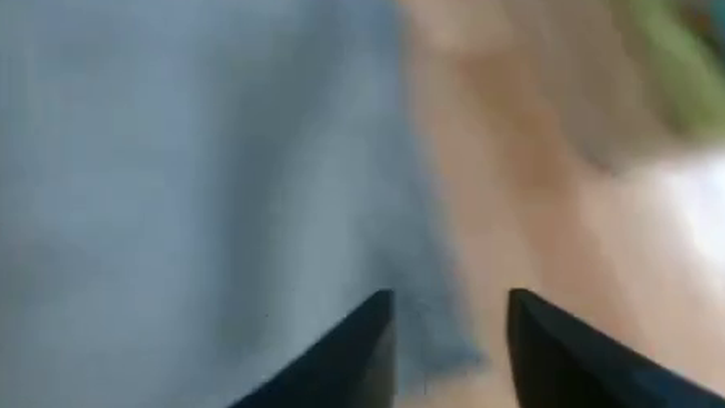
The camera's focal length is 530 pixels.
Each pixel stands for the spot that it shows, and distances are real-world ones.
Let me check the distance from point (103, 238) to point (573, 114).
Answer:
Around 186 millimeters.
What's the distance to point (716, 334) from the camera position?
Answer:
I'd estimate 223 millimeters.
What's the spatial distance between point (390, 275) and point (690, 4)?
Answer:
Straight line: 209 millimeters.
